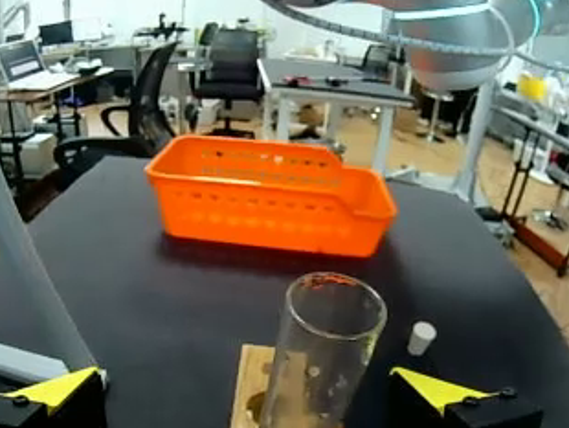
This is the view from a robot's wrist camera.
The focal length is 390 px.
Input: Which has the lower depth value, the surface at column 92, row 158 or the surface at column 116, row 315?
a: the surface at column 92, row 158
b: the surface at column 116, row 315
Output: b: the surface at column 116, row 315
Input: Find the difference in distance from the camera, the surface at column 230, row 13 versus the surface at column 364, row 144.
a: 50 centimetres
b: 201 centimetres
c: 101 centimetres
Output: c: 101 centimetres
Input: What's the camera depth reading for the surface at column 557, row 111?
a: 190 centimetres
b: 336 centimetres
Output: b: 336 centimetres
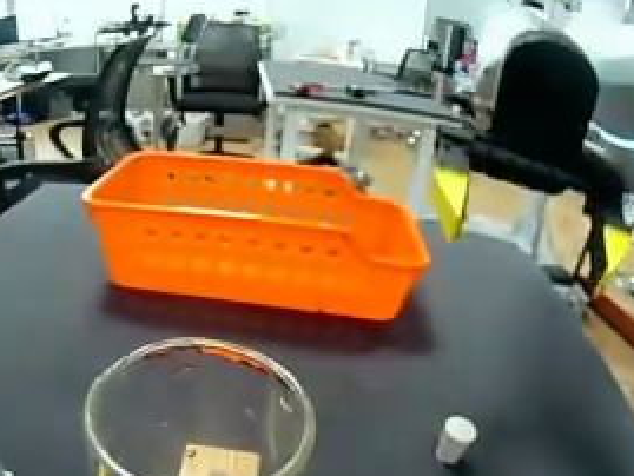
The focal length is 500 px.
Input: Which has the lower depth value, the surface at column 519, row 470 or the surface at column 309, row 331?
a: the surface at column 519, row 470
b: the surface at column 309, row 331
Output: a: the surface at column 519, row 470
Input: Find the difference in distance from the camera, the surface at column 470, row 53 versus the surface at column 284, row 170.
a: 660 centimetres
b: 426 centimetres
c: 178 centimetres
d: 275 centimetres
Output: b: 426 centimetres
Input: What's the camera depth reading for the surface at column 588, row 340?
a: 101 centimetres
b: 48 centimetres
c: 211 centimetres
Output: b: 48 centimetres
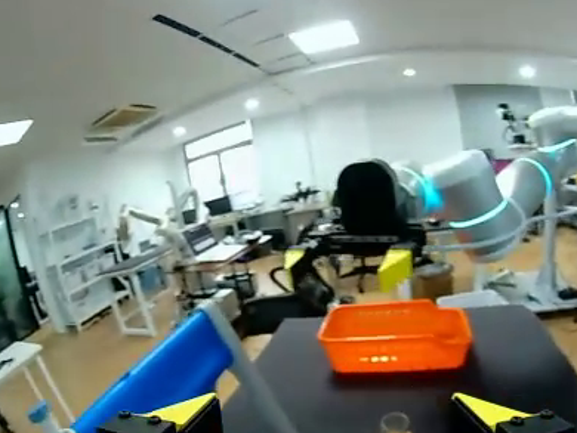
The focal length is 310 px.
Input: Which has the lower depth value, the surface at column 329, row 398 or the surface at column 166, row 249?
a: the surface at column 166, row 249
b: the surface at column 329, row 398
Output: b: the surface at column 329, row 398
Input: Find the difference in distance from the camera, the surface at column 330, row 16 versus the surface at column 166, row 390.
a: 223 centimetres
b: 343 centimetres
Output: a: 223 centimetres
Input: What's the camera depth reading for the surface at column 224, row 48?
a: 88 centimetres
b: 487 centimetres
c: 155 centimetres
d: 275 centimetres
Output: d: 275 centimetres
